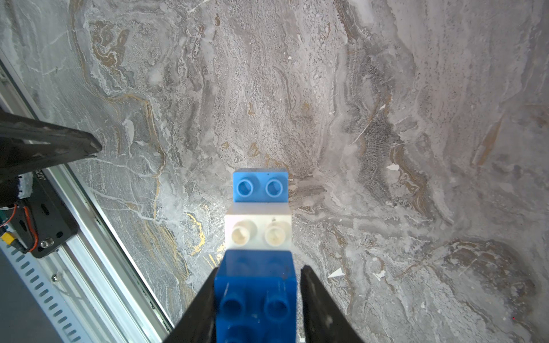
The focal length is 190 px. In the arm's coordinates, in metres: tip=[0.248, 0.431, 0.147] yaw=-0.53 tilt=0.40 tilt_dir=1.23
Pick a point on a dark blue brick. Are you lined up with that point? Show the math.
Dark blue brick: at (256, 296)
Spot straight below the gripper: (264, 278)
Error right in the image ~ -0.002 m
Error up in the image ~ 0.006 m, ignoring height (the point only appears below the landing spot because of the viewpoint)
Image right, in the arm's axes = (cos(yaw), sin(yaw)) = (cos(-0.53), sin(-0.53)) = (0.863, -0.506)
Image up, in the arm's axes = (-sin(yaw), cos(yaw)) = (0.506, 0.863)
Move = error right * image right + error up * image up = -0.002 * (0.863, -0.506) + 0.006 * (0.506, 0.863) = (0.001, 0.006) m
Target = tip + move = (0.248, 0.431) + (0.001, 0.006) = (0.249, 0.437) m
Distance to move = sqrt(0.001**2 + 0.006**2) = 0.006 m
Lined up (within 0.02 m)? 0.006 < 0.02, so yes
